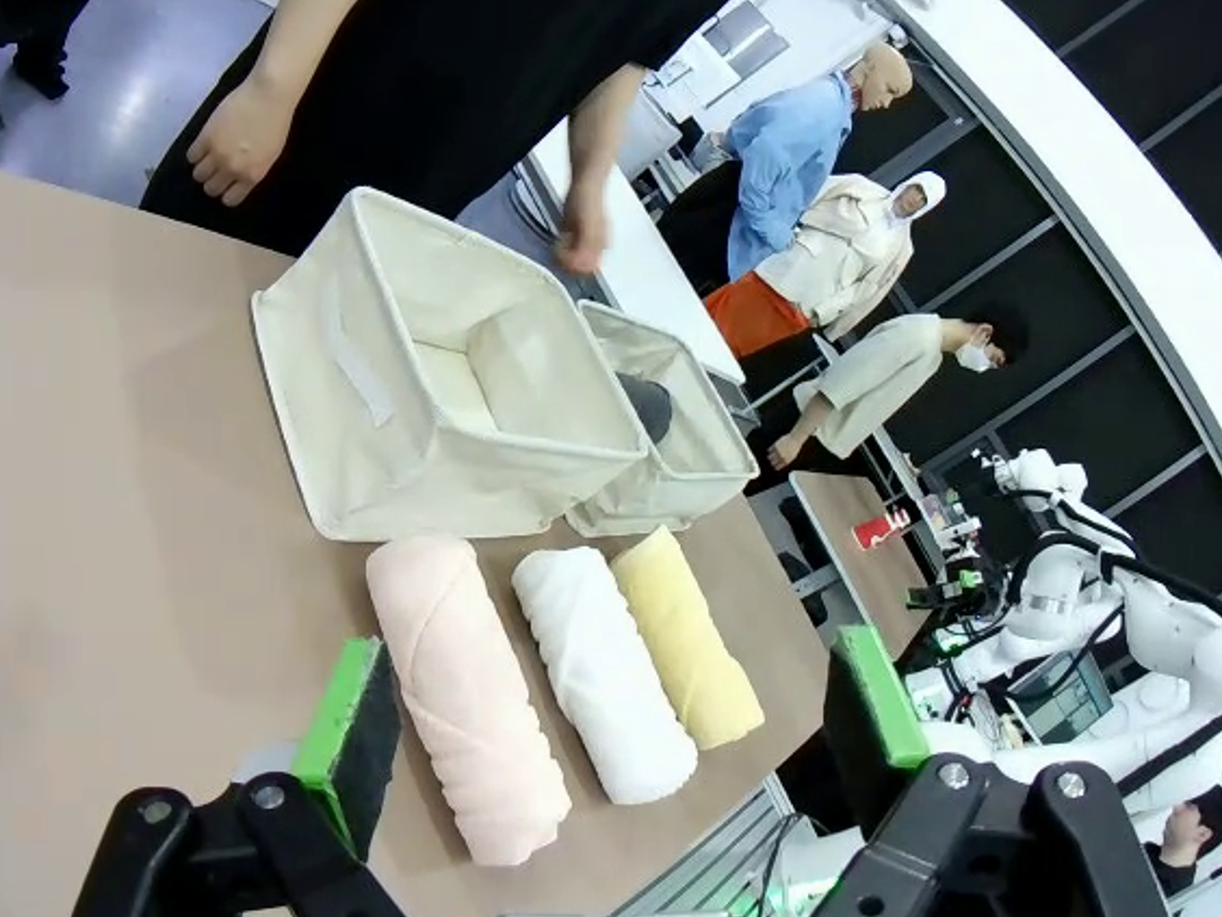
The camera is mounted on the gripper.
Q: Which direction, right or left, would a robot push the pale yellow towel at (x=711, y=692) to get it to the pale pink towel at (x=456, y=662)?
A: Left.
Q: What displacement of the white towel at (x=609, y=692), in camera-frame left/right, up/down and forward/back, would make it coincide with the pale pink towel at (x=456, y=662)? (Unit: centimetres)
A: 9.5 cm to the left, then 5.5 cm up, then 11.1 cm back.
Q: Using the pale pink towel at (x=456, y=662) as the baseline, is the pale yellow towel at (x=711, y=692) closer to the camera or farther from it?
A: Farther.
